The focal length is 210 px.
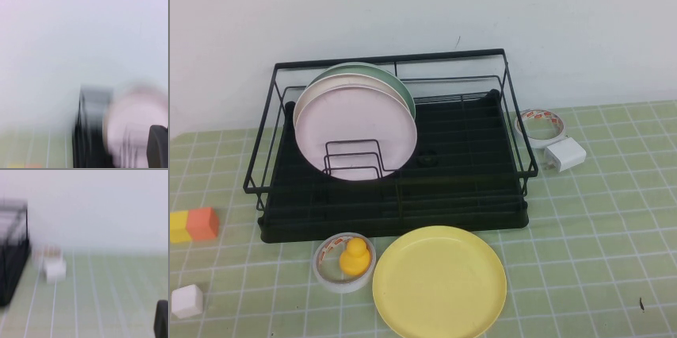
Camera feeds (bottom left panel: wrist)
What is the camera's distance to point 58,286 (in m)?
0.54

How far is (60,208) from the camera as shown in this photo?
2.143ft

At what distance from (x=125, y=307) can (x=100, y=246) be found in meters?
0.27

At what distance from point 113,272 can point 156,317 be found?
0.50 meters

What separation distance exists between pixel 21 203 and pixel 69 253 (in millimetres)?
210

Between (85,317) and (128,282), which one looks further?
(128,282)

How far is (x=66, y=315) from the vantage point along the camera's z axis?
455 mm

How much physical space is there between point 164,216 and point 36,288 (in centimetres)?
45.4

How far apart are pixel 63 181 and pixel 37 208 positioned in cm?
11.2

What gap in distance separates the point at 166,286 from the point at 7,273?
40.7cm

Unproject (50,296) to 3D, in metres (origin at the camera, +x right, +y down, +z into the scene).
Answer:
(-0.079, 0.102, 0.503)

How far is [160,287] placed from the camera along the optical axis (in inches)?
22.24

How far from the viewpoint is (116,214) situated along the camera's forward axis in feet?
2.20

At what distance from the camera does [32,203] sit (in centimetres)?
64.4

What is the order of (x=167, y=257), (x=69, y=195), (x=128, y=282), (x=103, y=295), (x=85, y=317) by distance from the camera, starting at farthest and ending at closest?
1. (x=167, y=257)
2. (x=69, y=195)
3. (x=128, y=282)
4. (x=103, y=295)
5. (x=85, y=317)

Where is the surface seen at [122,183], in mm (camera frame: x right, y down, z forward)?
(113, -207, 629)

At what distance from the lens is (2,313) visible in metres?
0.45

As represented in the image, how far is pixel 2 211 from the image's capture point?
0.66 m

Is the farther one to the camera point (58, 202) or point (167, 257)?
point (167, 257)

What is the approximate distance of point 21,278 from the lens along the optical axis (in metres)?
0.56

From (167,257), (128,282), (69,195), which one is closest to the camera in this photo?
(128,282)

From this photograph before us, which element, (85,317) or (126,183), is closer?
(85,317)

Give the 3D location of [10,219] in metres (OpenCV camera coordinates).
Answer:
(-0.227, -0.108, 0.670)
